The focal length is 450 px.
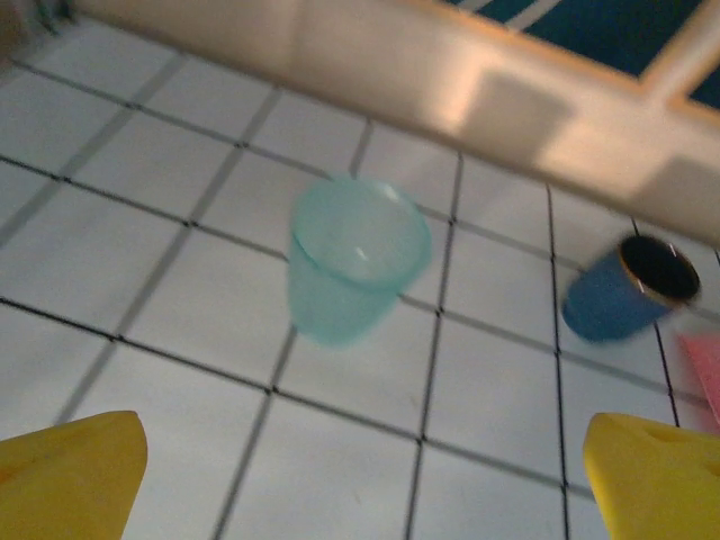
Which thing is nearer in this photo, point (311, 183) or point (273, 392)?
point (273, 392)

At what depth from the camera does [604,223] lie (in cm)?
45.9

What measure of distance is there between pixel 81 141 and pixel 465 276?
32.8 cm

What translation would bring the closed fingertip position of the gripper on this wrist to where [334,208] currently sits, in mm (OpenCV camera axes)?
(-15, -72, 170)

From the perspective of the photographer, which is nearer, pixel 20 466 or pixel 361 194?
pixel 20 466

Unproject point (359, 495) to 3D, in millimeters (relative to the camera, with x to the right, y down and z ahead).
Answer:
(1, 128, 254)

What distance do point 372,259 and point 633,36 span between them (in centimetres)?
31.7

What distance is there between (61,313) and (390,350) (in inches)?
8.33

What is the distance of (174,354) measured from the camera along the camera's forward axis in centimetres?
27.4

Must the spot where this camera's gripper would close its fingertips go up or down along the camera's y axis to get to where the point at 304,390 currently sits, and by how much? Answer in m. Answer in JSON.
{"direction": "down", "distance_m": 0.040}

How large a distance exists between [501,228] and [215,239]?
253 mm

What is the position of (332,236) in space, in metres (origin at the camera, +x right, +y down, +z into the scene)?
(-0.016, -0.022, 0.274)

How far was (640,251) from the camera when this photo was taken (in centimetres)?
33.2

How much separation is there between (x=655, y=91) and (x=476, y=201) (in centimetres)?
19.0

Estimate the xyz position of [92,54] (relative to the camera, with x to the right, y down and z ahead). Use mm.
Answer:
(-248, -204, 412)

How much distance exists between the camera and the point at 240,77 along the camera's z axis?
44.8 centimetres

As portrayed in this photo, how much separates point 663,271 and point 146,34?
0.53m

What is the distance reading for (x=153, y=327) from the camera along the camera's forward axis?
280 millimetres

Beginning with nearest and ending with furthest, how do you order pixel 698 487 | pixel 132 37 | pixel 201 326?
pixel 698 487, pixel 201 326, pixel 132 37

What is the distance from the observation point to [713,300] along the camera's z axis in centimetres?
43.1

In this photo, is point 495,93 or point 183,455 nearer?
point 183,455

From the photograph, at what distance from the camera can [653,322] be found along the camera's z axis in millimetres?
317

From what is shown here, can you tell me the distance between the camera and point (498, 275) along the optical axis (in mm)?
380

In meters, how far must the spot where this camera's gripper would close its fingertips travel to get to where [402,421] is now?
0.20

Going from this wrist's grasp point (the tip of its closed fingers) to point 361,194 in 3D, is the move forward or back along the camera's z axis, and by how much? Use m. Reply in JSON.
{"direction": "forward", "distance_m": 0.167}

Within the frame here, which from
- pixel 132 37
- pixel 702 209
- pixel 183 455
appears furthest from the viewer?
pixel 702 209

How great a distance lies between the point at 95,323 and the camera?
272mm
